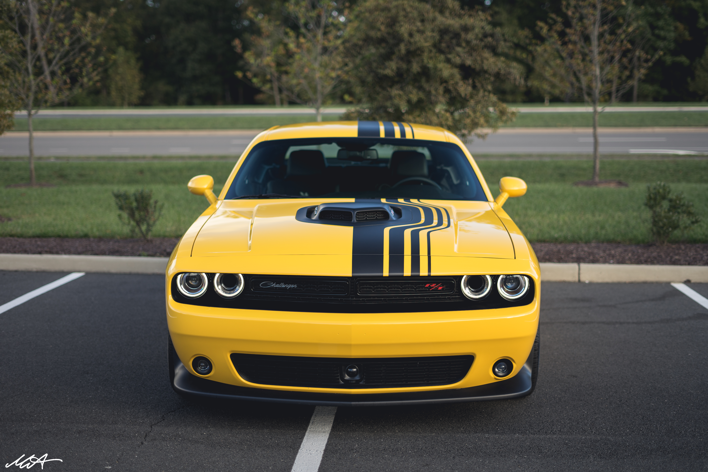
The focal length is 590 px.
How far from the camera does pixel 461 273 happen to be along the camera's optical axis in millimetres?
2777

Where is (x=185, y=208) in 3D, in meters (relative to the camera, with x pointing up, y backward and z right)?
(0.44, -9.50, -2.73)

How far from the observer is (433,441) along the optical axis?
2934 millimetres

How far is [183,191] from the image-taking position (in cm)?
1138

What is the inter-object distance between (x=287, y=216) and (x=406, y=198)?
967 mm

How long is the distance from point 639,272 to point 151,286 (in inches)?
195

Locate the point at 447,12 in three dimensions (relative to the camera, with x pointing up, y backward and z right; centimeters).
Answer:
(389, -1022, 162)

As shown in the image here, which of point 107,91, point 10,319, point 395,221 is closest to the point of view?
point 395,221

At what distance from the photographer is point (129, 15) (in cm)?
5353

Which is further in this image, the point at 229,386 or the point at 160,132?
the point at 160,132

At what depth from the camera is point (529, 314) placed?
2842 mm

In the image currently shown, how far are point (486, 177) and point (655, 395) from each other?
9.82 meters

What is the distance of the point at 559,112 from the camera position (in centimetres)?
2809

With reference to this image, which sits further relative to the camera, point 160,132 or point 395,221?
point 160,132

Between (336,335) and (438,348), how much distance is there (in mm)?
482

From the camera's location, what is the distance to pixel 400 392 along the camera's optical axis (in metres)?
2.80

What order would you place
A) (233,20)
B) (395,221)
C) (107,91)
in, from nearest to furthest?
(395,221), (107,91), (233,20)

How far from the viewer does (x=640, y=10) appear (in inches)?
535

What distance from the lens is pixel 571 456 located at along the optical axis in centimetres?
279

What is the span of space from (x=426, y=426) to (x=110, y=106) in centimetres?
4631

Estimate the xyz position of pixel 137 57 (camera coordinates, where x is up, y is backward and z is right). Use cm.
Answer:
(1602, -5259, -1944)

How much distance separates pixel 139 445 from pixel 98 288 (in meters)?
3.25

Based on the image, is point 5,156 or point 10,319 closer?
point 10,319
